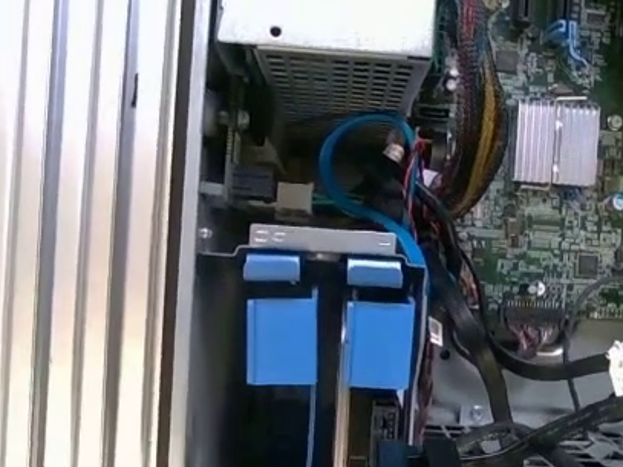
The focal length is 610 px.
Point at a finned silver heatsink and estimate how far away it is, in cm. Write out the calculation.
Location: (556, 135)
Edge pixels: (554, 183), (558, 99)
Size in the image = sqrt((558 - 554)^2 + (183 - 99)^2) = 84 px
Actual size ≈ 4.4 cm
Depth = focal length * actual size / size in the image = 610 * 4.4 / 84 = 32.0 cm
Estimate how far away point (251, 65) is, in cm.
18.9
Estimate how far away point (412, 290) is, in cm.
18.8
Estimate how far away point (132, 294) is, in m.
0.33
